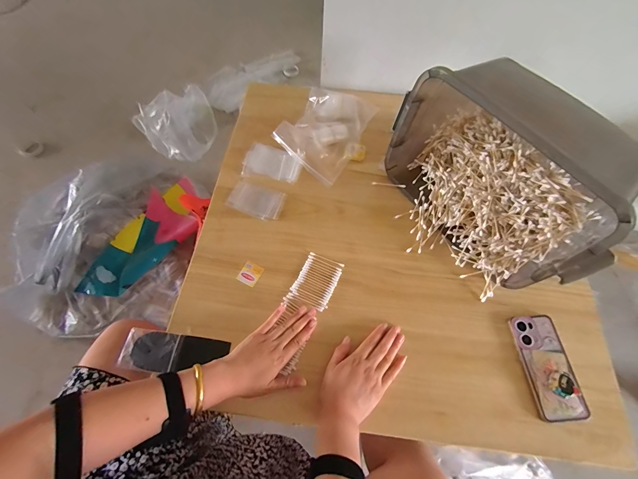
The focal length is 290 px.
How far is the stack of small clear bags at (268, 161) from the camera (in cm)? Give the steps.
Edge pixels: (244, 158), (302, 167)
Actual size ≈ 13.3 cm
Size in the image = √((302 − 244)² + (167 − 158)²) = 59 px
Depth = focal length × actual size ÷ size in the image = 290 × 13.3 ÷ 59 = 65.4 cm
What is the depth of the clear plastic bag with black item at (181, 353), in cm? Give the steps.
Edge pixels: (126, 338), (227, 354)
Actual size ≈ 17.6 cm
Size in the image = √((227 − 126)² + (354 − 338)²) = 102 px
Depth = focal length × actual size ÷ size in the image = 290 × 17.6 ÷ 102 = 50.0 cm
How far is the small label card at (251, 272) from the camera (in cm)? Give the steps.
Edge pixels: (256, 264), (244, 284)
Actual size ≈ 4.5 cm
Size in the image = √((256 − 244)² + (284 − 264)²) = 23 px
Depth = focal length × actual size ÷ size in the image = 290 × 4.5 ÷ 23 = 56.7 cm
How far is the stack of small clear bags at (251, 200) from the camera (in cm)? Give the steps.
Edge pixels: (229, 193), (282, 209)
Actual size ≈ 11.7 cm
Size in the image = √((282 − 229)² + (209 − 193)²) = 55 px
Depth = focal length × actual size ÷ size in the image = 290 × 11.7 ÷ 55 = 61.7 cm
